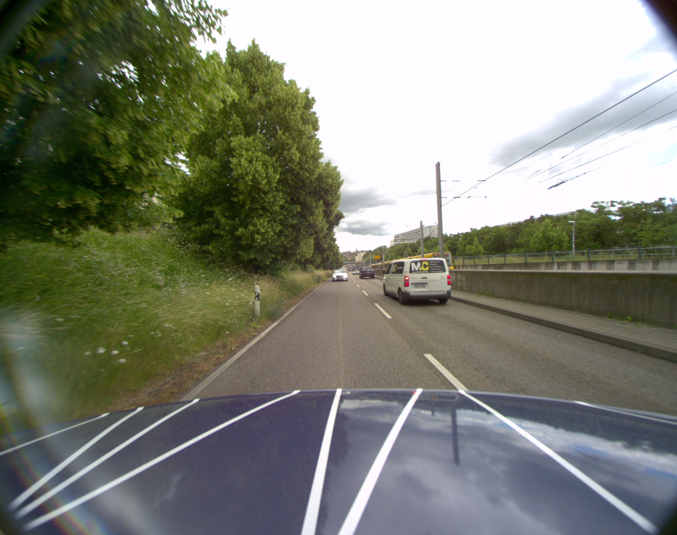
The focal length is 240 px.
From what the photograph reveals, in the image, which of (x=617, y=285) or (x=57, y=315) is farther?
(x=617, y=285)

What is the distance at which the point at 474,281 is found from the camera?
1057 cm

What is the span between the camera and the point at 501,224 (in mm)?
64035

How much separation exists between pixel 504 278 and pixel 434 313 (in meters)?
3.03

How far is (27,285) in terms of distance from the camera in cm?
444

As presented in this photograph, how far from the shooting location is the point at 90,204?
3.01 meters

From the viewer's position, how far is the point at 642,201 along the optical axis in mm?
43820

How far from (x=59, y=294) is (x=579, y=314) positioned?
36.7ft

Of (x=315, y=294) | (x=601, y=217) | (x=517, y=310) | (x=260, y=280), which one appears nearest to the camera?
(x=517, y=310)

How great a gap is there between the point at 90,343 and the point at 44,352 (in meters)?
0.61

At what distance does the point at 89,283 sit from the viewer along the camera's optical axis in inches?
205

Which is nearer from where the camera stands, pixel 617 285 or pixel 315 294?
pixel 617 285

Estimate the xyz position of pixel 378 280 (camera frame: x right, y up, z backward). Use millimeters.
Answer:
(4594, -1251, -27948)

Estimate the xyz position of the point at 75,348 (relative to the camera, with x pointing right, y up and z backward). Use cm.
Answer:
(-371, -109, -334)

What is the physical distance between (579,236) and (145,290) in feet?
204

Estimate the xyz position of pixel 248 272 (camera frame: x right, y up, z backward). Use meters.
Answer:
(-5.22, -0.16, -13.57)

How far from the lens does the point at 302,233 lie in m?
13.0

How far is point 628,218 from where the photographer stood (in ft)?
132

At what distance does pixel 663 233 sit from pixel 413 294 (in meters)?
53.0

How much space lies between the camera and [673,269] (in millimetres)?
11479

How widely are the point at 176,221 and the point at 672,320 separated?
30.5 feet

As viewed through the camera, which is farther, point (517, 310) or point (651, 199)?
point (651, 199)

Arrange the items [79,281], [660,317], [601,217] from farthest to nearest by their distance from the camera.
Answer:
[601,217], [79,281], [660,317]
